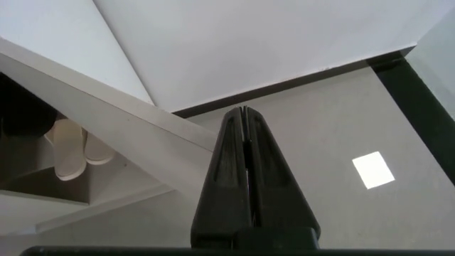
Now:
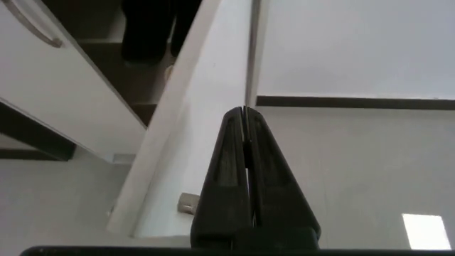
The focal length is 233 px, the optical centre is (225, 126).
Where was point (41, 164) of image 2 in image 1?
out of view
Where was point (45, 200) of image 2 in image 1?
out of view
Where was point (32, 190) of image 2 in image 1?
out of view
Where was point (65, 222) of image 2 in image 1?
out of view
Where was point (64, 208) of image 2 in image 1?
out of view
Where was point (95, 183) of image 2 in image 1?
out of view
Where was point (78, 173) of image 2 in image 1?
out of view
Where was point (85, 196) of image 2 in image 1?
out of view
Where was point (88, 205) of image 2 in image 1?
out of view
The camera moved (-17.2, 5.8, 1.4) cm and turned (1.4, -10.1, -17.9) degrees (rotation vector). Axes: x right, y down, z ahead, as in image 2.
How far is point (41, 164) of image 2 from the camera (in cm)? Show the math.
Same point in image 1: out of view, so can't triangulate
Depth ≈ 103.3 cm
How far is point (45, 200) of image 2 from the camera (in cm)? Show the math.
Same point in image 1: out of view, so can't triangulate
Depth ≈ 96.7 cm
